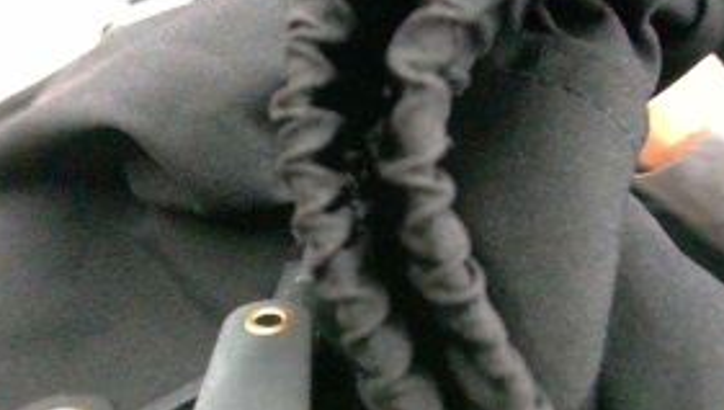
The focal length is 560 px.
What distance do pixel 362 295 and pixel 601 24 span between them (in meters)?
0.051

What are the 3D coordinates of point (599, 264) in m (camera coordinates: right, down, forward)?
(0.031, 0.008, 0.071)

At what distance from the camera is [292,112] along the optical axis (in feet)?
0.226

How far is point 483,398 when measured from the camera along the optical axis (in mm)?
65

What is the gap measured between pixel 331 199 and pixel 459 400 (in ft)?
0.096

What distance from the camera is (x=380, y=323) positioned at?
6.7 cm

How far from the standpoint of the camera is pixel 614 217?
0.073 metres

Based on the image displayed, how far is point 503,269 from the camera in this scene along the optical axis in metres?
0.072

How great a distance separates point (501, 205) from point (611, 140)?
0.018 m

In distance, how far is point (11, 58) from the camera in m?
0.348

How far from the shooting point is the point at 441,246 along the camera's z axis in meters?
0.064

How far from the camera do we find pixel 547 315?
7.0 centimetres

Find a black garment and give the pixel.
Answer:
(101, 233)

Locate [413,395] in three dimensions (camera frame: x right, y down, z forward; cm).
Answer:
(0.6, 2.3, 6.7)
